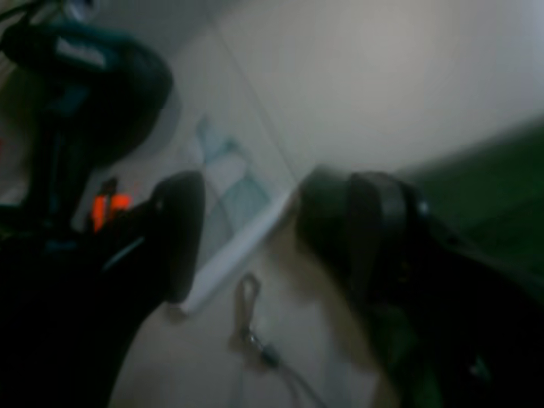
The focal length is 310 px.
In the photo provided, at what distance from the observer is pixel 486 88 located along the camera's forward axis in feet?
0.631

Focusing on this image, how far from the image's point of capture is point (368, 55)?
0.716ft

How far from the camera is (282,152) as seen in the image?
0.775 feet

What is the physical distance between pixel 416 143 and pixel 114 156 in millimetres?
253

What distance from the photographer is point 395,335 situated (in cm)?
20.0

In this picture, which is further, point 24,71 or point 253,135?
point 24,71

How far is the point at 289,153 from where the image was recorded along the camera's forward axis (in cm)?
23.4

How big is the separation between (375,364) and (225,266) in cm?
12.8

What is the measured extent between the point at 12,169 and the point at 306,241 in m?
0.319

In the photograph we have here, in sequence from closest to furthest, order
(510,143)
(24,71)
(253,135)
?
1. (510,143)
2. (253,135)
3. (24,71)

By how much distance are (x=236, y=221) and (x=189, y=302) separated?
74 mm

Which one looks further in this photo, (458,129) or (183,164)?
(183,164)

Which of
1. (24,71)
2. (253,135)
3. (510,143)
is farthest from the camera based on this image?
(24,71)

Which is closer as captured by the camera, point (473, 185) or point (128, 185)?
point (473, 185)

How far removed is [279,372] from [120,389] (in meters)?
0.147

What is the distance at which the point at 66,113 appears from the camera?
241mm

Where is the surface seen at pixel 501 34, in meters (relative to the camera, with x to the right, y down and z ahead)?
(0.147, -0.109, 0.190)

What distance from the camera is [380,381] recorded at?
20.4 cm

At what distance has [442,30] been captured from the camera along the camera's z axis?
0.202 metres

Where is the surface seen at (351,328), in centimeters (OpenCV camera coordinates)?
(5.6, 8.8, 21.3)

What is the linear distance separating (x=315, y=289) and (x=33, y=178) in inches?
9.30

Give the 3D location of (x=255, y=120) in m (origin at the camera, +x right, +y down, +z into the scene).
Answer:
(-0.012, -0.066, 0.245)

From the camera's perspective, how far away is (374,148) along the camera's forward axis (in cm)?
21.5
